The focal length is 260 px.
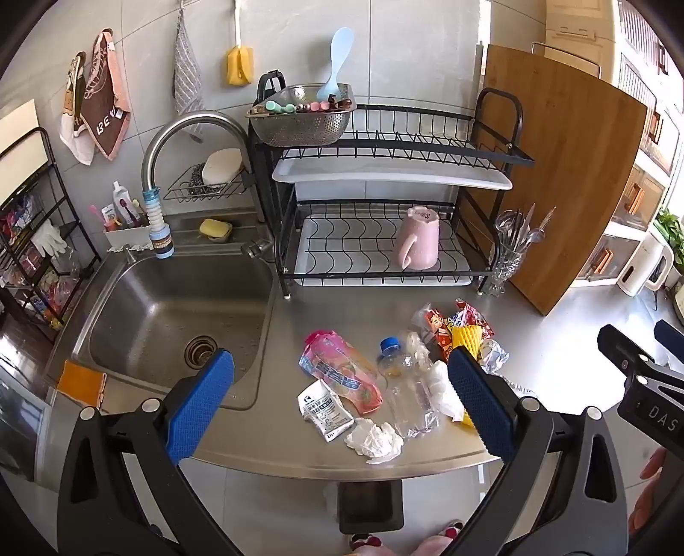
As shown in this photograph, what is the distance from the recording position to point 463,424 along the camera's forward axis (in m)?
0.328

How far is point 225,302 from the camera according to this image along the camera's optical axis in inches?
29.25

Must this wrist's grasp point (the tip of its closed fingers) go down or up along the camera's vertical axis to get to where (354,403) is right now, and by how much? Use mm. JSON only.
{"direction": "down", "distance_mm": 155}

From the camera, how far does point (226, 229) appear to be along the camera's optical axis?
0.633 m

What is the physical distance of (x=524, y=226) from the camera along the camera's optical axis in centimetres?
39.4

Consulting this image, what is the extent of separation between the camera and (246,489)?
78.9 cm

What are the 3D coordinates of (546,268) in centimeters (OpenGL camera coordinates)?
(42.1, 1.6, -42.2)

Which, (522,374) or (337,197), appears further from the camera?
(337,197)

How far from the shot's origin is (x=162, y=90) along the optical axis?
0.384 m

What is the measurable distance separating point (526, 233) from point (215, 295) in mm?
814

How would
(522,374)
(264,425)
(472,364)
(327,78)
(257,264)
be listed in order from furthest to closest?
(257,264), (327,78), (522,374), (264,425), (472,364)

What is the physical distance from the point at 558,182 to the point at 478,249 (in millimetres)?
227

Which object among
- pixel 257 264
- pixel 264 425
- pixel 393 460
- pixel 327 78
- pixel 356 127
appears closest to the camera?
pixel 393 460

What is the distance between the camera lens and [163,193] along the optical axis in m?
0.578

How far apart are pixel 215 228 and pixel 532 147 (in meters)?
0.749

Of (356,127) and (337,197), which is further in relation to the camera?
(337,197)

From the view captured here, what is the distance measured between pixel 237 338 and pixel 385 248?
478 mm

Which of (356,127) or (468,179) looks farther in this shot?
(356,127)

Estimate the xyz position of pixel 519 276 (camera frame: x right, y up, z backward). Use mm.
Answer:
(400, -2, -499)

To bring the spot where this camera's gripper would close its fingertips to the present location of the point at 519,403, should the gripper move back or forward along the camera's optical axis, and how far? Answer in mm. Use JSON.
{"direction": "back", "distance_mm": 67}

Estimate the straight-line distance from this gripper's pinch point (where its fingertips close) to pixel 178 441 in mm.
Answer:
91

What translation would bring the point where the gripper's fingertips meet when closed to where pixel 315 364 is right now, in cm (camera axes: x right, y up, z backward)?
(-4.2, -10.3, -26.5)

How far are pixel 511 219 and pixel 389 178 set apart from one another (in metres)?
0.257

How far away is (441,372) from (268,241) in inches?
16.89

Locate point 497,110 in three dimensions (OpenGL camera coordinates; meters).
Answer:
(0.314, 0.334, -0.385)

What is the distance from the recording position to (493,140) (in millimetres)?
415

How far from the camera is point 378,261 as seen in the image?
52.3cm
